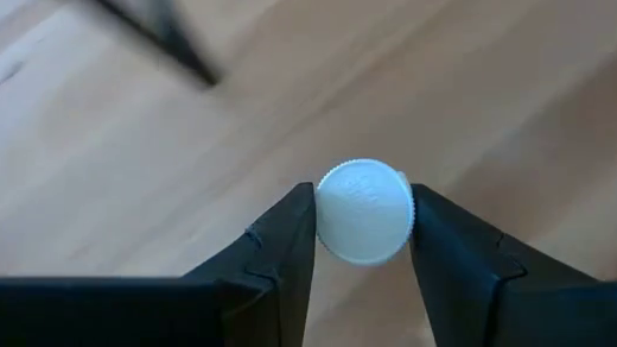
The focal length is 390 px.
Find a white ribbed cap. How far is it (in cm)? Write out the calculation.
Position in the image: (366, 202)
Opposite edges: (364, 159), (364, 264)
Size in the image = 264 - 159 = 105 px
Real size ≈ 2.6 cm
Distance from the camera = focal length · real size / size in the image = 390 · 2.6 / 105 = 9.7 cm
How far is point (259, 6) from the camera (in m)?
0.216
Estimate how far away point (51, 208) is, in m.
0.204
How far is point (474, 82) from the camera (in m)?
0.193
